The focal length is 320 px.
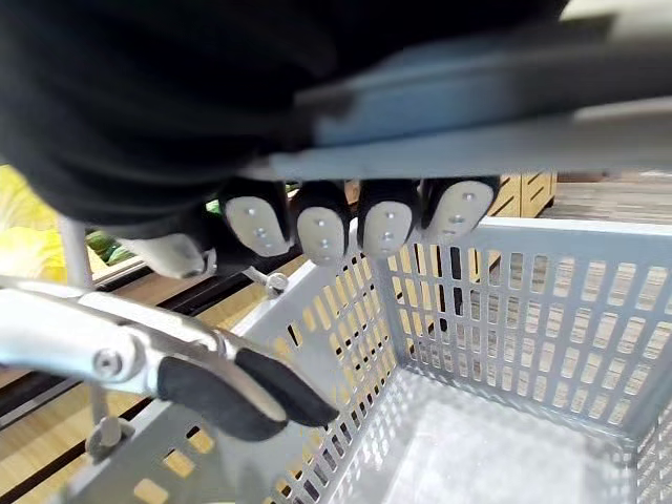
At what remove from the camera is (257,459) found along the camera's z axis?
202mm

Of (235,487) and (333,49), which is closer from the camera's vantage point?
(333,49)

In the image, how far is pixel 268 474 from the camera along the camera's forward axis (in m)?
0.21

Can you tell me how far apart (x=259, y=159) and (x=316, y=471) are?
27.8 centimetres

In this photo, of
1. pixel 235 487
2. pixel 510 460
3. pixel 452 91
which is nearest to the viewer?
pixel 452 91

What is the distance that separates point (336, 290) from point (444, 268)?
96 millimetres

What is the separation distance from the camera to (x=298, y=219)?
85 millimetres

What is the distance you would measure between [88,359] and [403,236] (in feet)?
0.32

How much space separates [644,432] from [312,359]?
0.27 m

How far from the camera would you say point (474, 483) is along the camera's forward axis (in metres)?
0.27

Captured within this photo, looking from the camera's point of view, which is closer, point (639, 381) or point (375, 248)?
point (375, 248)

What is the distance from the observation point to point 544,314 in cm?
24.5

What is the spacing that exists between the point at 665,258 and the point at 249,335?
24.9 cm

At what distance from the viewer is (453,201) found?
0.261 feet

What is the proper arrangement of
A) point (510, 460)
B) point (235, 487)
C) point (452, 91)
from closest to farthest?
point (452, 91) < point (235, 487) < point (510, 460)

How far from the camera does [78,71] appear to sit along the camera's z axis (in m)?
0.04

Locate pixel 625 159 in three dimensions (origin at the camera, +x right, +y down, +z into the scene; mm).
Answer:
(48, -17, 50)

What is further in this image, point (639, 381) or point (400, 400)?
point (400, 400)

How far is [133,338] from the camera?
96mm

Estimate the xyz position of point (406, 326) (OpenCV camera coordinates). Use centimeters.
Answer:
(9.1, 7.1, 36.2)

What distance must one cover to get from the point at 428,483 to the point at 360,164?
0.31m

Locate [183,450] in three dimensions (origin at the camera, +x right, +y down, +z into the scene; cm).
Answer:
(-7.1, 9.2, 15.5)

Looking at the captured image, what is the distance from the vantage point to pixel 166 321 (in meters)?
0.11
